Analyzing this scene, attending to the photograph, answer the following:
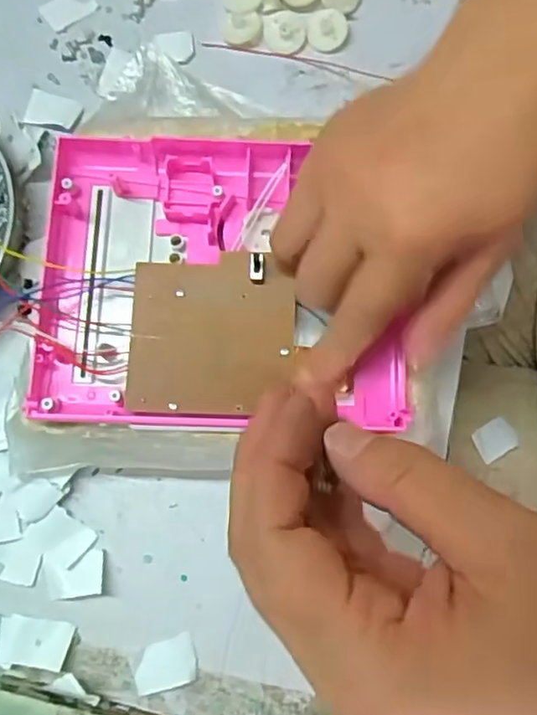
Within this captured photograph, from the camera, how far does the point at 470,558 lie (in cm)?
15.5

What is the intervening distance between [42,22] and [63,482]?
25.8cm

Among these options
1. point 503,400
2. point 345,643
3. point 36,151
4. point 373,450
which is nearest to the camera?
point 345,643

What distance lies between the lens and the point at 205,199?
29.8 centimetres

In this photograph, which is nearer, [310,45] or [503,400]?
[310,45]

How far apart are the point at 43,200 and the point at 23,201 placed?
0.010 m

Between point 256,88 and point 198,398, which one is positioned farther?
point 256,88

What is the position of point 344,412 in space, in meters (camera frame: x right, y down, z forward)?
(0.035, 0.025, 0.282)

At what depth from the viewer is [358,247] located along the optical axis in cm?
23.1

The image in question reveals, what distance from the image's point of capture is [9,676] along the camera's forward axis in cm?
29.1

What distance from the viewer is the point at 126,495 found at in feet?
1.006

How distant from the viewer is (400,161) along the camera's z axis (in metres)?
0.220

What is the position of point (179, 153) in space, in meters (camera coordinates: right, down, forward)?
(-0.043, -0.098, 0.295)

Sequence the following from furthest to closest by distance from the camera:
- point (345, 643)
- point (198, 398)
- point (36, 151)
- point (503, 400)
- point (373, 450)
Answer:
point (503, 400) → point (36, 151) → point (198, 398) → point (373, 450) → point (345, 643)

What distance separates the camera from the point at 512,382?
0.403 m

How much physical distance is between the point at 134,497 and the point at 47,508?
4.0 cm

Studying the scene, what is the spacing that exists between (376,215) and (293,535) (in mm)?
120

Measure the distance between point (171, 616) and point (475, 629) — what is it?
182mm

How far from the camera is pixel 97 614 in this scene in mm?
297

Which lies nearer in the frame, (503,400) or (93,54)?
(93,54)

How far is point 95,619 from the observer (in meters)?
0.296

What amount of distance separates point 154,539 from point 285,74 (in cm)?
25.8

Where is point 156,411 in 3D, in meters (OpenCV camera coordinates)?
(-0.049, 0.023, 0.272)
